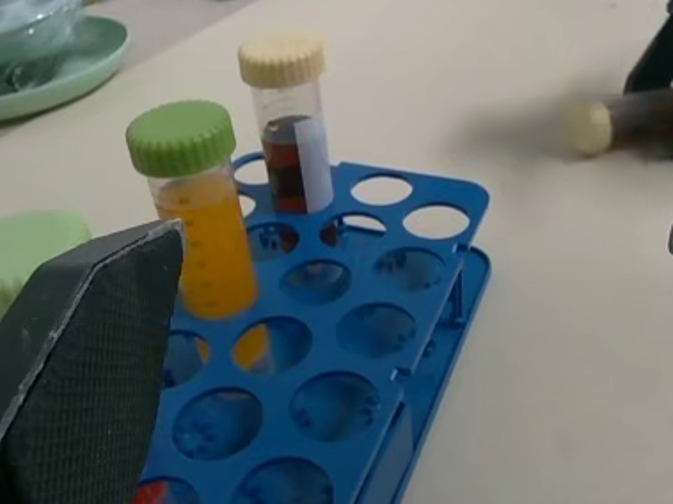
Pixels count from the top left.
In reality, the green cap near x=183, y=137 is 0.03 metres wide.
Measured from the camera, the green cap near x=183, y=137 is 0.22 metres away.
